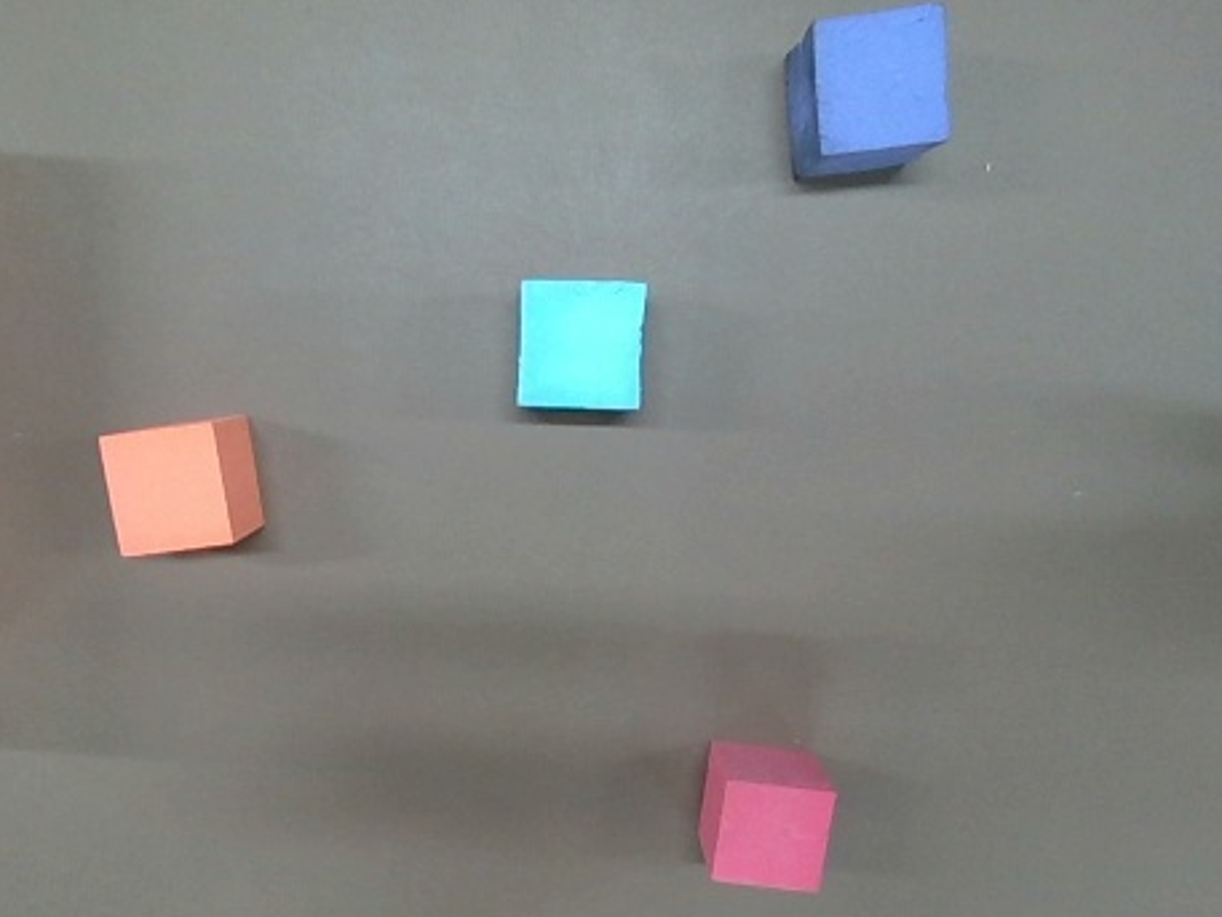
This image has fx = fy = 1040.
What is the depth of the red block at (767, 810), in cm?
56.9
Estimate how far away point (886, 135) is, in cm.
46.9
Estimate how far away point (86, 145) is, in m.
0.542
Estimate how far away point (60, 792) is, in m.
0.625
